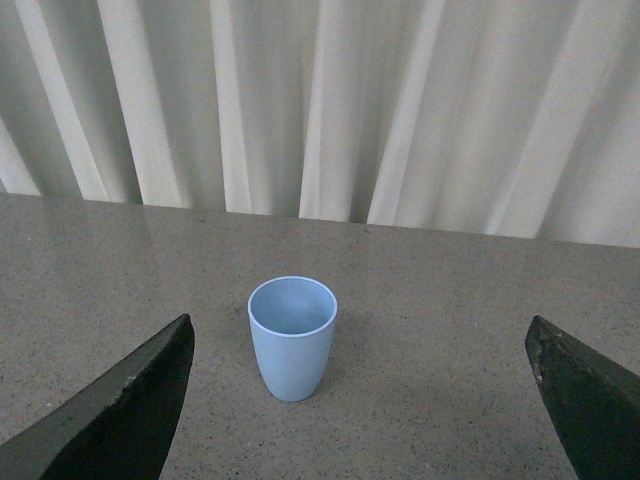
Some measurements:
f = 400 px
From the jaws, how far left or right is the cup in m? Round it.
Looks like 0.04 m to the left.
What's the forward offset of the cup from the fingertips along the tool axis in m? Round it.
It's 0.23 m.
